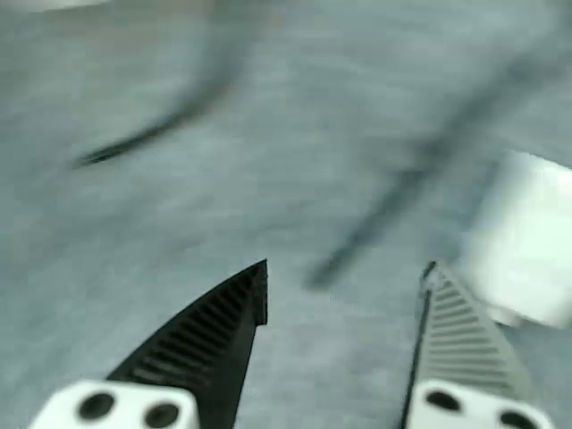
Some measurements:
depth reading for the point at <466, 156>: 13 cm
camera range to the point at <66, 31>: 13 cm
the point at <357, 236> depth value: 15 cm
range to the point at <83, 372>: 17 cm
